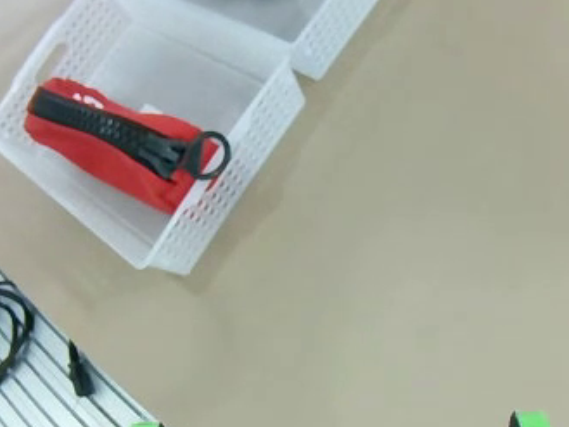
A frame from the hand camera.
Give me the depth of the point at (154, 123). Tell me briefly.
=> The point at (154, 123) has a depth from the camera of 20.7 inches.
Give me the depth of the point at (279, 135). Tell me briefly.
=> The point at (279, 135) has a depth from the camera of 22.1 inches.
Give me the depth of the point at (208, 175). Tell me briefly.
=> The point at (208, 175) has a depth from the camera of 19.1 inches.
Give me the depth of the point at (365, 412). Tell me briefly.
=> The point at (365, 412) has a depth from the camera of 18.0 inches.
Give me the depth of the point at (429, 213). Tell me briefly.
=> The point at (429, 213) has a depth from the camera of 19.3 inches.
Give me the depth of the point at (312, 246). Tell me briefly.
=> The point at (312, 246) has a depth from the camera of 20.4 inches.
